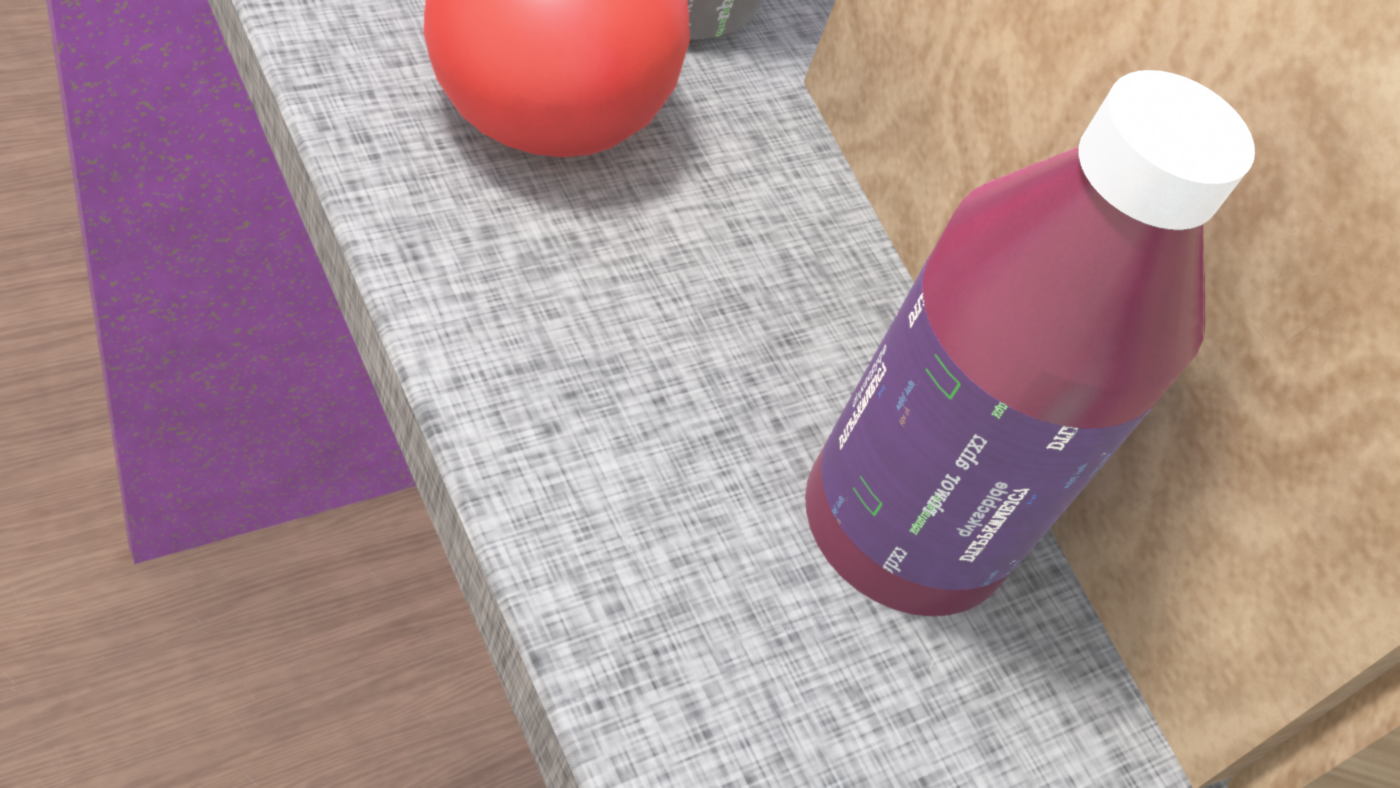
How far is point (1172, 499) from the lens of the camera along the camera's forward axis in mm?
355

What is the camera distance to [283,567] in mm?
1349

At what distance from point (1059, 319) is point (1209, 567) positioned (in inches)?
3.72

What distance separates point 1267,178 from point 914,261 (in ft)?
0.473

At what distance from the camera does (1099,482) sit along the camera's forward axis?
0.379 m

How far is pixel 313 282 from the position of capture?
1.105 m

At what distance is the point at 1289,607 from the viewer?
1.066 feet

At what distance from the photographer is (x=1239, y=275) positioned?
12.70 inches

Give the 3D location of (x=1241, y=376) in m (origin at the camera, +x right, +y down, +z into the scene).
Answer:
(0.123, -0.004, 0.327)

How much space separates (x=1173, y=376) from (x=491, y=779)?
107.5 cm

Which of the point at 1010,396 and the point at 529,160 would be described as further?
the point at 529,160

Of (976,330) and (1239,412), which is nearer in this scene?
(976,330)

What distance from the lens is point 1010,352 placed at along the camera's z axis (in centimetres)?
29.6

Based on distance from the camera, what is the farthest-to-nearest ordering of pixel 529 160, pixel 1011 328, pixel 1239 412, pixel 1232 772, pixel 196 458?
pixel 196 458, pixel 529 160, pixel 1232 772, pixel 1239 412, pixel 1011 328

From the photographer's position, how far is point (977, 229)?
30.3 centimetres

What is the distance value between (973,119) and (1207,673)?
0.528 ft

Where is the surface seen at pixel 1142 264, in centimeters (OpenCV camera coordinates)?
(8.7, -2.6, 28.4)

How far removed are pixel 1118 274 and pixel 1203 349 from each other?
64mm

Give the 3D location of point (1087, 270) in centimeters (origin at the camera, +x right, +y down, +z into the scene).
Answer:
(7.7, -2.4, 28.6)

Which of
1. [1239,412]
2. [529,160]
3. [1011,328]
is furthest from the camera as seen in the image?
[529,160]

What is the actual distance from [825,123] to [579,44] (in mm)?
118

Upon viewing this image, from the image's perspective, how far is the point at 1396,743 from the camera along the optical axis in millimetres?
309
